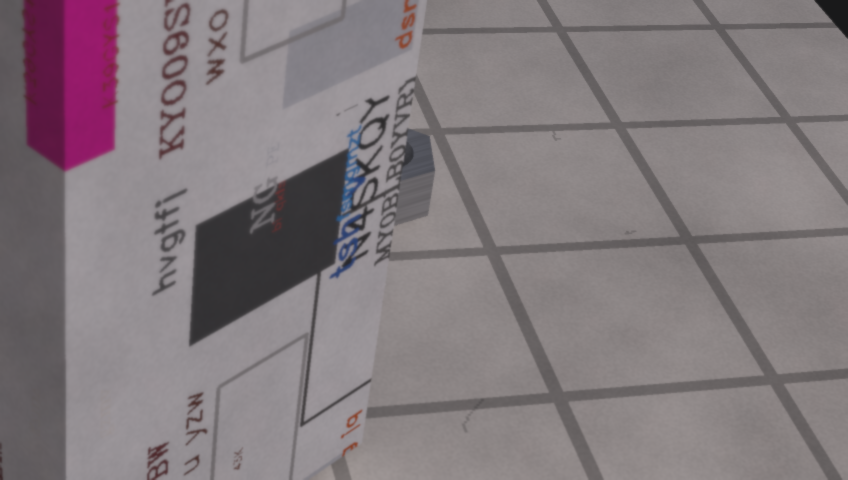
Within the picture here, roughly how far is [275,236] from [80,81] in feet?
0.199

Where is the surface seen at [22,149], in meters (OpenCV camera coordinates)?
(-0.056, -0.013, 0.224)

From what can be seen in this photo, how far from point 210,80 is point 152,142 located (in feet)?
0.041

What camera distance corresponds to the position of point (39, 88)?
0.215 meters

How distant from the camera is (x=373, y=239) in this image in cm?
29.1

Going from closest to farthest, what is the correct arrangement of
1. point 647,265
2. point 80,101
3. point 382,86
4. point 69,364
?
point 80,101 < point 69,364 < point 382,86 < point 647,265

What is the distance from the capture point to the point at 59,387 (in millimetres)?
244

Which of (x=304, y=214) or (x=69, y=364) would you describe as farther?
(x=304, y=214)

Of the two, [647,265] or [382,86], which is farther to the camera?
[647,265]

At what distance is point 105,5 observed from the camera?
21.0 cm

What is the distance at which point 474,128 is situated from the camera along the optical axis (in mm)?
428

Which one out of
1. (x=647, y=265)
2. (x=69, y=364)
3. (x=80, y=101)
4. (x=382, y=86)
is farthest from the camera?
(x=647, y=265)

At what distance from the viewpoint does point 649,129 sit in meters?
0.439

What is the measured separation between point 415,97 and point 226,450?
17.1cm

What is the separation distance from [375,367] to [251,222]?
95 millimetres

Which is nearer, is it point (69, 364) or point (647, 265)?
point (69, 364)

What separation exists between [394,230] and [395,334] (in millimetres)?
38

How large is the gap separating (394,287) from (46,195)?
0.503ft

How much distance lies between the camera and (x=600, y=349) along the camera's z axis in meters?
0.362

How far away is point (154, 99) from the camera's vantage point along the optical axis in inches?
8.90

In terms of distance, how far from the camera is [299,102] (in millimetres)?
253

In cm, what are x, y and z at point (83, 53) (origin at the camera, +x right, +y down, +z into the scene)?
(-4.4, -2.4, 21.1)

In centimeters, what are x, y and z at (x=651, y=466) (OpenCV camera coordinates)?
(4.7, 4.7, 33.4)
